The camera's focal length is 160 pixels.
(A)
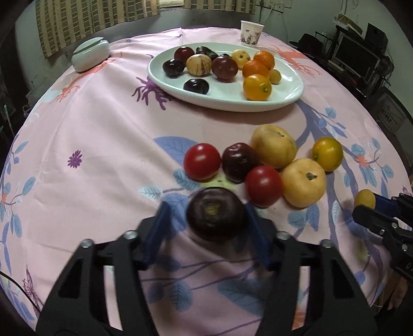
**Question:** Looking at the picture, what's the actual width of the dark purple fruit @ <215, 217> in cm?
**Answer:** about 3.8 centimetres

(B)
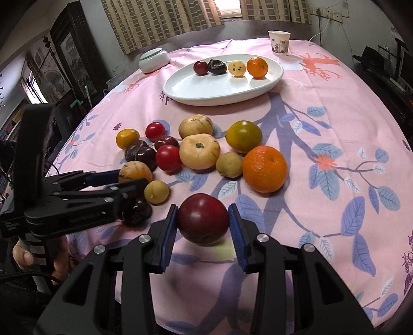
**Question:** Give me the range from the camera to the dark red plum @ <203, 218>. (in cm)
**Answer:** about 10.2 centimetres

